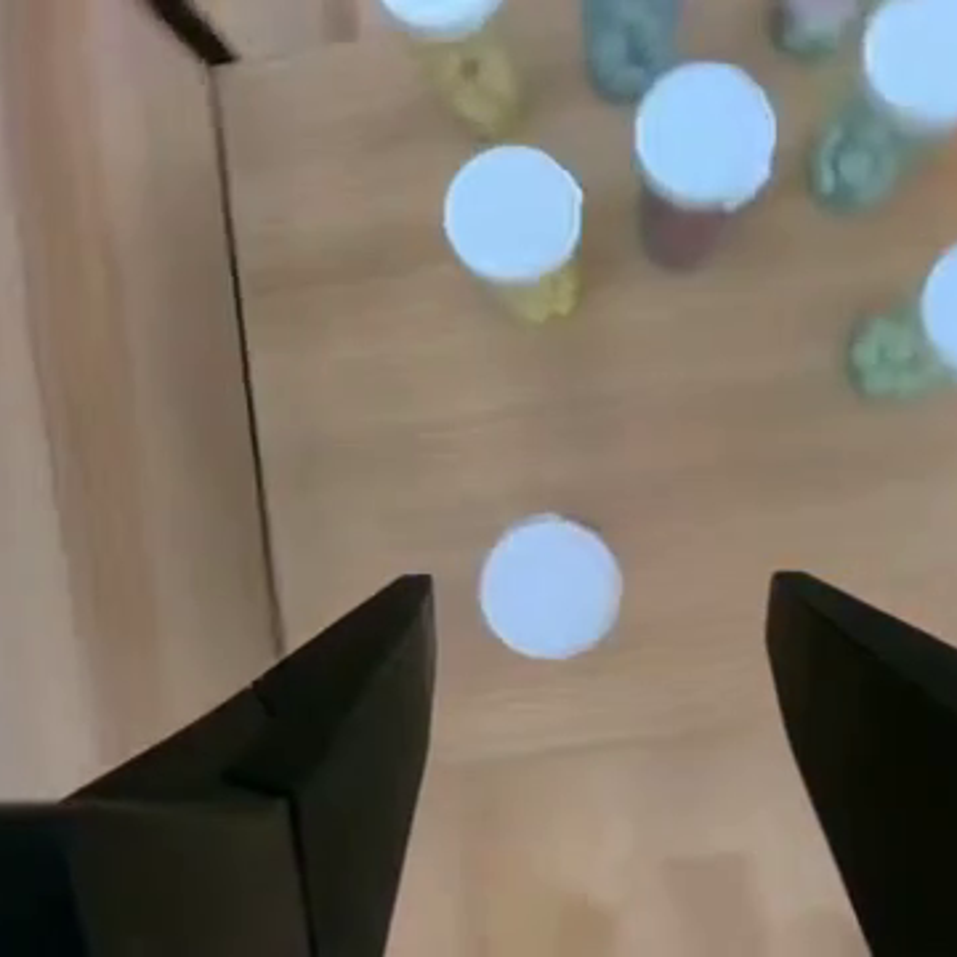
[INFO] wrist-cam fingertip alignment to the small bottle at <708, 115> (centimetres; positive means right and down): [2, -6]
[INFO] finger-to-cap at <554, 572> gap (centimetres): 5
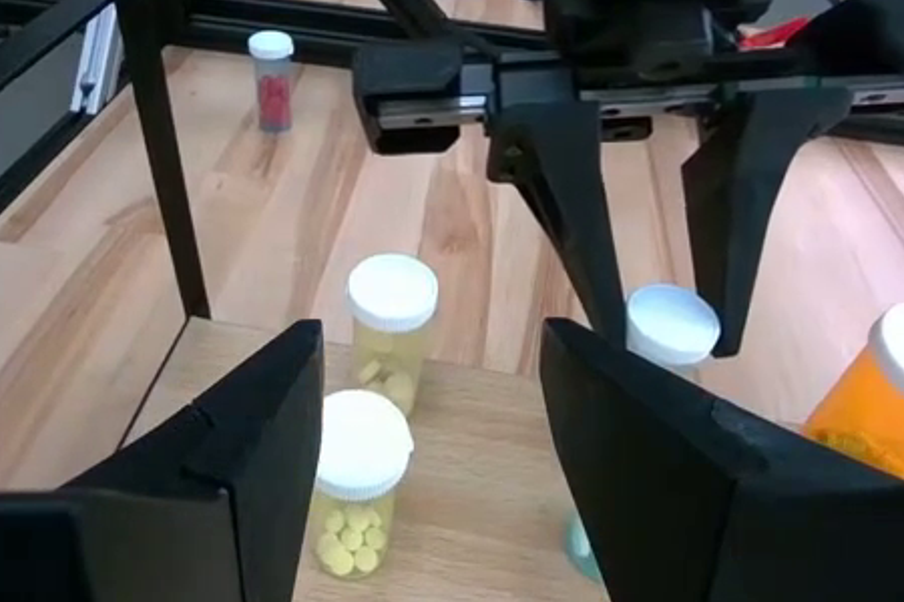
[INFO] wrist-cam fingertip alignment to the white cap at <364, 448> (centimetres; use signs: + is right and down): [-1, 4]
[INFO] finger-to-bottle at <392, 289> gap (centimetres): 8
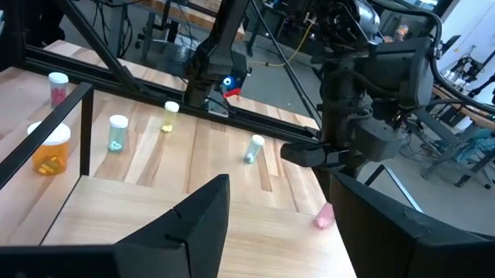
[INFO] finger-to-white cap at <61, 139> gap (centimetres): 37
